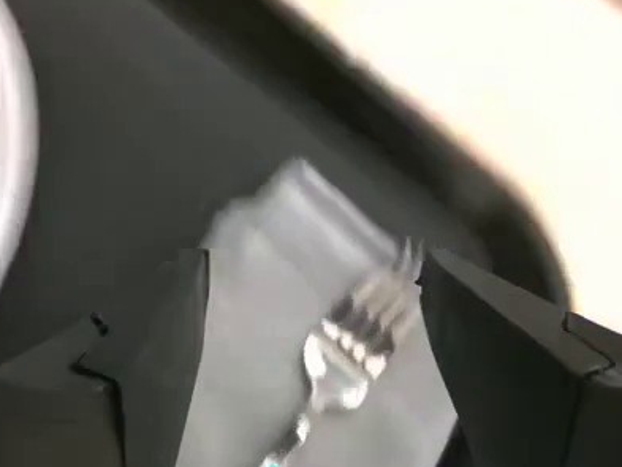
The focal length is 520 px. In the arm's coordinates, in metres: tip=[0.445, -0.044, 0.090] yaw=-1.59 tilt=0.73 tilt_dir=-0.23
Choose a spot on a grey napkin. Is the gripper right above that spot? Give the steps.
Grey napkin: at (280, 279)
Going straight down, the gripper lands at: (258, 320)
Offset right in the image ≈ 0.009 m
Offset up in the image ≈ 0.016 m
Image right, in the arm's axes = (cos(yaw), sin(yaw)) = (cos(-1.59), sin(-1.59)) = (-0.019, -1.000)
Image up, in the arm's axes = (-sin(yaw), cos(yaw)) = (1.000, -0.019)
Move = offset right · image right + offset up · image up = 0.009 · (-0.019, -1.000) + 0.016 · (1.000, -0.019) = (0.016, -0.009) m
Target = tip + move = (0.445, -0.044) + (0.016, -0.009) = (0.461, -0.053) m
Length of the move = √(0.016² + (-0.009)²) = 0.018 m
Lined up (within 0.02 m)? 0.018 < 0.02, so yes
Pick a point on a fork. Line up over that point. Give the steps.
Fork: at (331, 355)
Going straight down, the gripper lands at: (258, 320)
Offset right in the image ≈ 0.029 m
Offset up in the image ≈ -0.011 m
Image right, in the arm's axes = (cos(yaw), sin(yaw)) = (cos(-1.59), sin(-1.59)) = (-0.019, -1.000)
Image up, in the arm's axes = (-sin(yaw), cos(yaw)) = (1.000, -0.019)
Move = offset right · image right + offset up · image up = 0.029 · (-0.019, -1.000) + (-0.011) · (1.000, -0.019) = (-0.012, -0.029) m
Target = tip + move = (0.445, -0.044) + (-0.012, -0.029) = (0.433, -0.073) m
Length of the move = √((-0.012)² + (-0.029)²) = 0.031 m
Lined up before the move (within 0.02 m)? 0.031 ≥ 0.02, so no
